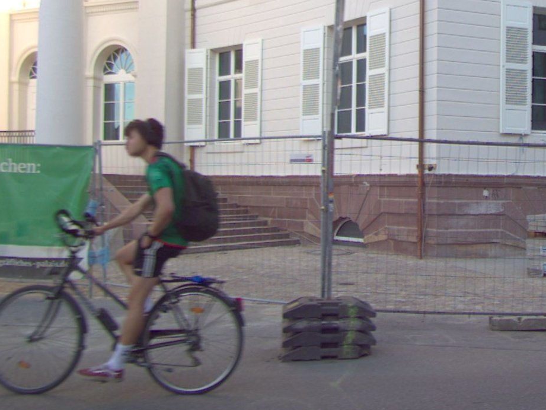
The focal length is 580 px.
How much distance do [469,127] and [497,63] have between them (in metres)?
1.46

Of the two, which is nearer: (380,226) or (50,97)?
(380,226)

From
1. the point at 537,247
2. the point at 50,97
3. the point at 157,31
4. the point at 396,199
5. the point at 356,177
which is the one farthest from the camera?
the point at 157,31

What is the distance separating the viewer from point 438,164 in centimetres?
1155

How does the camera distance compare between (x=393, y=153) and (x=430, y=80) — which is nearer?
(x=430, y=80)

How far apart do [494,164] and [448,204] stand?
1327mm

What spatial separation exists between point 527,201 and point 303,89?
6.15 meters

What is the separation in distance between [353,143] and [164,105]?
6576mm

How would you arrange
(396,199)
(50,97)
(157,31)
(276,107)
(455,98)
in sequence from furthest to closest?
(157,31), (276,107), (50,97), (396,199), (455,98)

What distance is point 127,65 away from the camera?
18459 millimetres

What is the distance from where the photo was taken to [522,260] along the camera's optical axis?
9582mm

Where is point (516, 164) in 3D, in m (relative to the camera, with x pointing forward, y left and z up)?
(11.77, -5.19, 0.83)

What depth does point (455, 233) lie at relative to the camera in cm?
1164

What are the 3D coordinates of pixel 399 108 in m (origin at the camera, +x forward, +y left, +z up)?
(12.34, -2.73, 2.00)

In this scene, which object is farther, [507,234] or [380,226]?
[380,226]

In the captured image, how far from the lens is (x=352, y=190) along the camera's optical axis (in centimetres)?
1366

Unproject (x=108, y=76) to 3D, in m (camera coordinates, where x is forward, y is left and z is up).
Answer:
(19.06, 4.85, 3.78)

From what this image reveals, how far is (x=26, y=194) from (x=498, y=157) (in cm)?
857

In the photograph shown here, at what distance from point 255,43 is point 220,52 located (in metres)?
2.29

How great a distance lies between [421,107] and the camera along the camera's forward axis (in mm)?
11746

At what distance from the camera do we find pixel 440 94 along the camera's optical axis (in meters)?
11.5

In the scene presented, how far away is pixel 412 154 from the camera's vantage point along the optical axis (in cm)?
1201

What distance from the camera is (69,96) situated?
14814 millimetres
